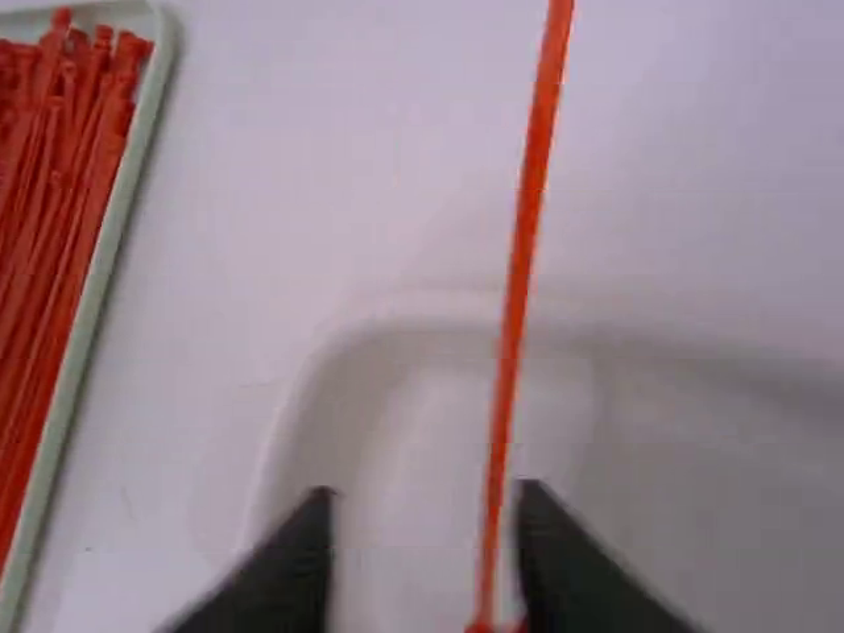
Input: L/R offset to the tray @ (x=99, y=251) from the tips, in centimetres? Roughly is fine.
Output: left: 16 cm
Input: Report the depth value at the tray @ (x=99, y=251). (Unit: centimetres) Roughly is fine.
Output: roughly 26 cm
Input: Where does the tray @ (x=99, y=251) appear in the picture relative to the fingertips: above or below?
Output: above
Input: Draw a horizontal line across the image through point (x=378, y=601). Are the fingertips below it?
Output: no
